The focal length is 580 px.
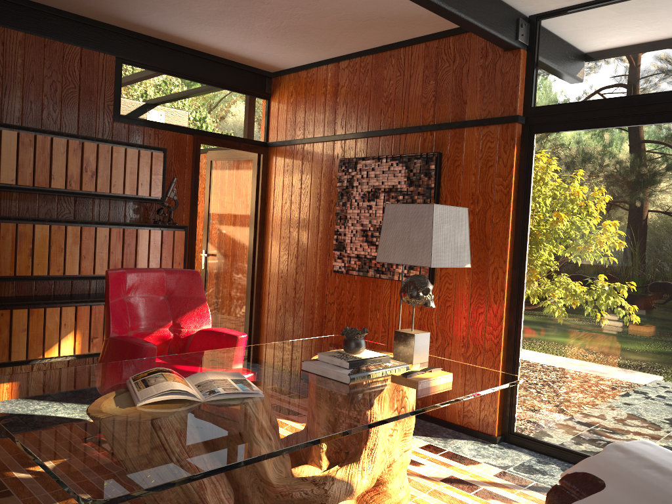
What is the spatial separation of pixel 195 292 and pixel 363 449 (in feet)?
4.65

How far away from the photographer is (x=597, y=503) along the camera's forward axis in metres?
1.80

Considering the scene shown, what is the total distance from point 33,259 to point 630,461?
3316 millimetres

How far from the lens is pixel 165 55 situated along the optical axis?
439 centimetres

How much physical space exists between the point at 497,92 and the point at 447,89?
373 mm

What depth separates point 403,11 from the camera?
3.53 meters

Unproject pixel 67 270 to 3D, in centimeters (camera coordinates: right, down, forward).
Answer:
(-170, 12, 368)

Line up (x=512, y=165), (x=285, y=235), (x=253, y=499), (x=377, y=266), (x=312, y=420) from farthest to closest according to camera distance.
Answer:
(x=285, y=235), (x=377, y=266), (x=512, y=165), (x=253, y=499), (x=312, y=420)

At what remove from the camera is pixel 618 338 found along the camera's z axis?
3.11 metres

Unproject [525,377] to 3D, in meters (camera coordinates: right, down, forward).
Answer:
(1.14, 0.75, 3.48)

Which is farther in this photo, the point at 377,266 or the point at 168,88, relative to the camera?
the point at 168,88

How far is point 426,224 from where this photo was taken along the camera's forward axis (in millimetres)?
2528

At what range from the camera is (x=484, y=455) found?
3308 mm

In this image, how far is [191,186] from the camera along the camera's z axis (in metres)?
4.61

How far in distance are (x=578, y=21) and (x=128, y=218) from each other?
10.6ft

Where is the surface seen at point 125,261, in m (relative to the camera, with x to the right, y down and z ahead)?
(-1.43, 0.06, 3.94)

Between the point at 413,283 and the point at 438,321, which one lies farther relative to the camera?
the point at 438,321

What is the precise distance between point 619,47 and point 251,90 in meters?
2.91

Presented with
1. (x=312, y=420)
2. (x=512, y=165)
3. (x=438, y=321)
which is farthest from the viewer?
(x=438, y=321)

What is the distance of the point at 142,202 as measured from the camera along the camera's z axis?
13.9 ft

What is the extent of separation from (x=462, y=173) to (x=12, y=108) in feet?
9.47

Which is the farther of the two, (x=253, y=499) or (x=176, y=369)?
(x=176, y=369)

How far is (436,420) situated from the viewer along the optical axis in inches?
150
